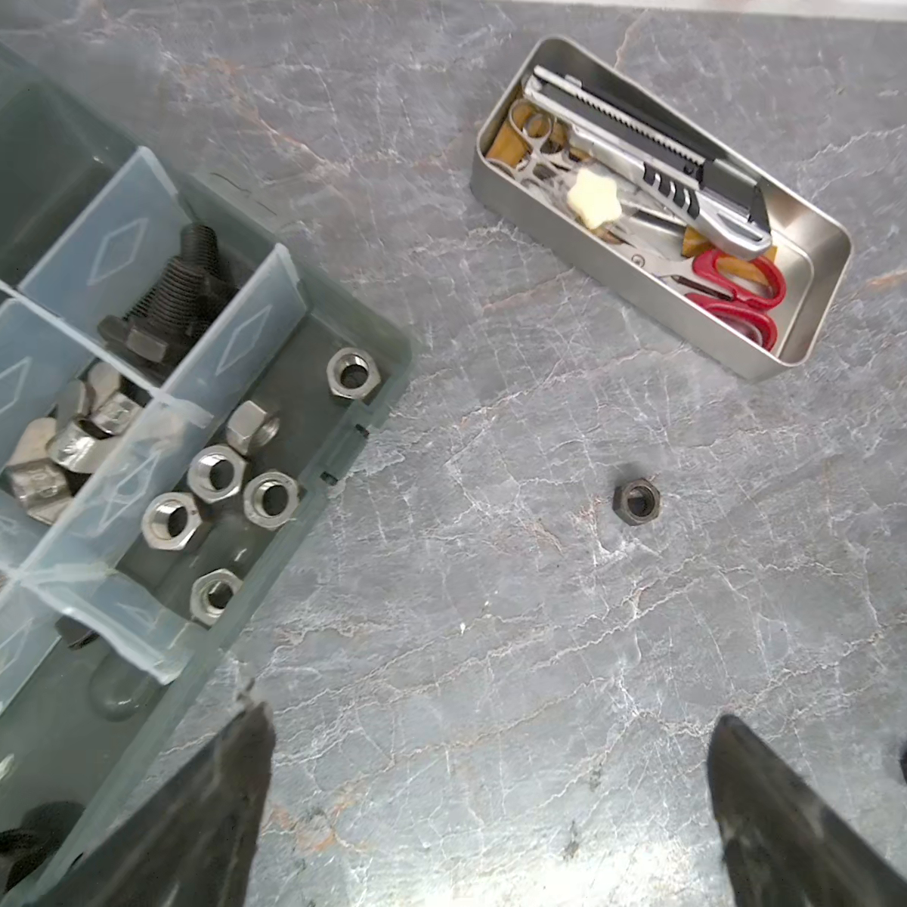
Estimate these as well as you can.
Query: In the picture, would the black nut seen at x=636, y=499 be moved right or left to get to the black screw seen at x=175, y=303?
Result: Left
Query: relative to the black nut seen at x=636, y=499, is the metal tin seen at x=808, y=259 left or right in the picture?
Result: Right
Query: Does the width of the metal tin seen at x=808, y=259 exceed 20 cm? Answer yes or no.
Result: No
